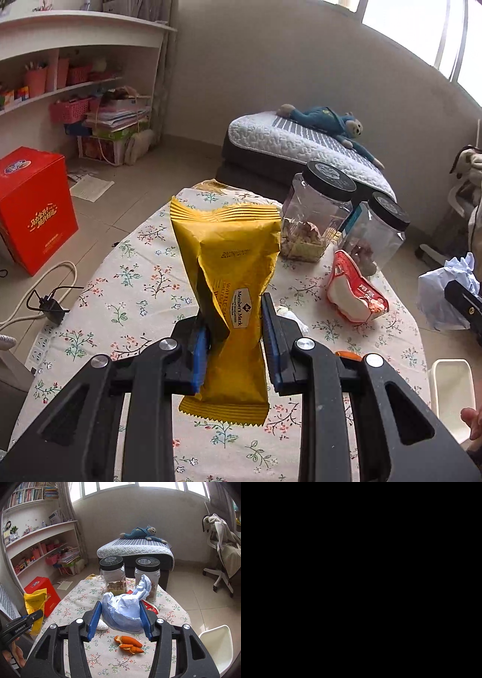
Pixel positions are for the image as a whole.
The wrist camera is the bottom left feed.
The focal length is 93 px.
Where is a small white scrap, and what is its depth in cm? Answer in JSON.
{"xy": [102, 625], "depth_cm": 28.5}
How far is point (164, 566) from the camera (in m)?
0.57
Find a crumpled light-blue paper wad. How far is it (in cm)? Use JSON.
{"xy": [123, 611], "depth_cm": 10.0}
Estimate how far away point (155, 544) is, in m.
0.61
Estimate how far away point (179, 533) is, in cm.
87.4
